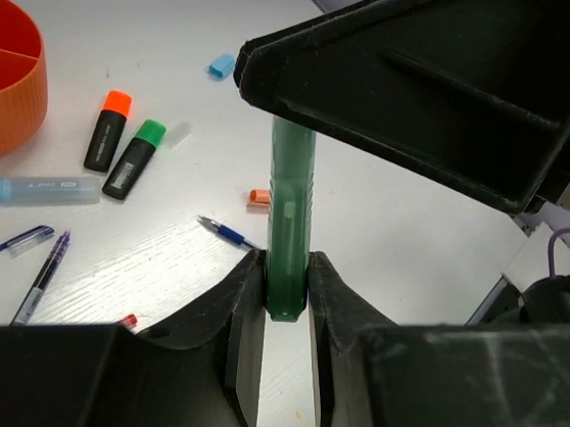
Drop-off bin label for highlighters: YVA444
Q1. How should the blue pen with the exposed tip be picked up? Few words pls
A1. By the barrel, away from the tip

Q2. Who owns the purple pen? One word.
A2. Unknown

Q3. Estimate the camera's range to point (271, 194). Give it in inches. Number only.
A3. 4.9

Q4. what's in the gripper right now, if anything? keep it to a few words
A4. A translucent green marker-like object

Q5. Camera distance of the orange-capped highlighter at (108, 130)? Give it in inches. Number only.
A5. 17.0

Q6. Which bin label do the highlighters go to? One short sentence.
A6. The highlighters go to the bin labelled YVA444.

